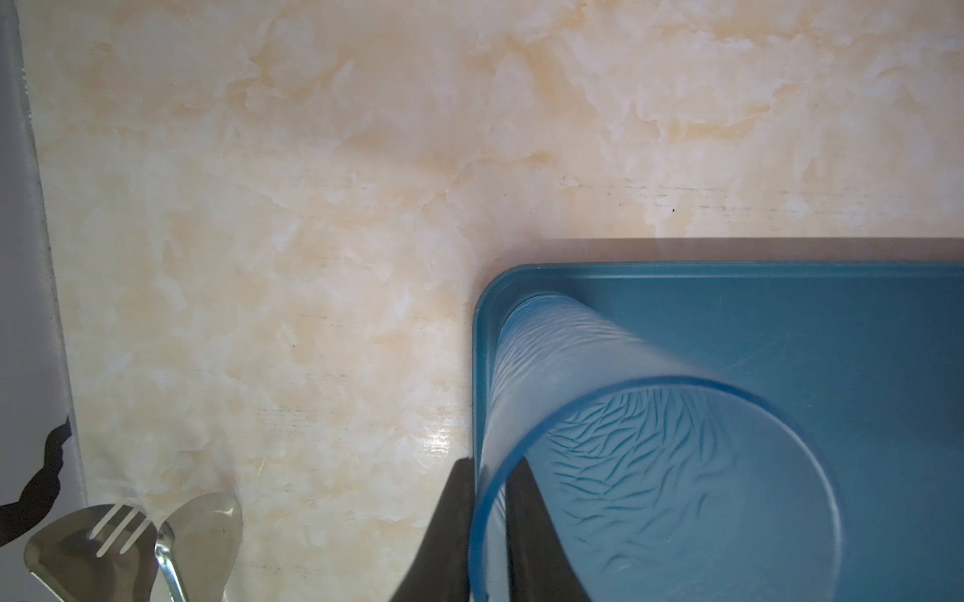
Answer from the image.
Q1. How far in the gripper's pointing direction does the tray at column 841, row 339 lie beyond the fingertips?
[1] 9 inches [2] 35 inches [3] 17 inches [4] 4 inches
A1. [4] 4 inches

Q2. how much to nudge the hand left or right for the metal utensil at column 199, row 536
[1] right: 7 inches [2] left: 7 inches
A2. [2] left: 7 inches

Q3. How far left/right must the TCP travel to sit in line with the tray at column 841, row 339?
[1] right: 9 inches [2] left: 9 inches
A3. [1] right: 9 inches

